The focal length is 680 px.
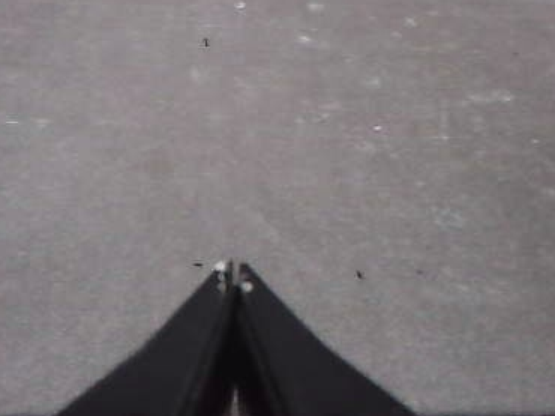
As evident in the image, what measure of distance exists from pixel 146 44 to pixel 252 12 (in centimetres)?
10.9

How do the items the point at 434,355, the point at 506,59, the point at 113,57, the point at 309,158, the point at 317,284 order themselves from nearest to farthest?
1. the point at 434,355
2. the point at 317,284
3. the point at 309,158
4. the point at 113,57
5. the point at 506,59

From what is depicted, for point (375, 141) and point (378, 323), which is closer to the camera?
point (378, 323)

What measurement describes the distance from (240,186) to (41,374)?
146 millimetres

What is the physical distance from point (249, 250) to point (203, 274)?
28mm

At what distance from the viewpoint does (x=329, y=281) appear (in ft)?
1.026

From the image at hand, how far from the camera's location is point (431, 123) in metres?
0.433

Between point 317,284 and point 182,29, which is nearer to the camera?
point 317,284

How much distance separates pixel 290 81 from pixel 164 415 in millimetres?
403

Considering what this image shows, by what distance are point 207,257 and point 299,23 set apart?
0.293m

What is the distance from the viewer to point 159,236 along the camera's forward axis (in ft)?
1.072

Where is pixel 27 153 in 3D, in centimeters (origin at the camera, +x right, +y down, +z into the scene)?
(-13.9, -3.0, 37.1)

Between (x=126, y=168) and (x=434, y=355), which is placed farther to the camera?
(x=126, y=168)

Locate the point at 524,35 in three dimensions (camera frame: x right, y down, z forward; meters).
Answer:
(0.200, -0.141, 0.559)

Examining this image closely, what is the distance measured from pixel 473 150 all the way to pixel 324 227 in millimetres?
123

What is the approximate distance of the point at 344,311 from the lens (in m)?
0.299

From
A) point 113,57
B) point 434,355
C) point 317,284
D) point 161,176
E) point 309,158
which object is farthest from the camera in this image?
point 113,57

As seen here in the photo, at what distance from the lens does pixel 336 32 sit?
0.540 meters

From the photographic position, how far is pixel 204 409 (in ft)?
0.320

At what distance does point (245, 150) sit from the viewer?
15.44 inches

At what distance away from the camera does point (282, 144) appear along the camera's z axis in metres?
0.400

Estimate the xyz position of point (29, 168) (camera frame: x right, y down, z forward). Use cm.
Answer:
(-13.4, -2.1, 36.1)

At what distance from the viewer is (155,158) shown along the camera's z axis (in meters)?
0.379
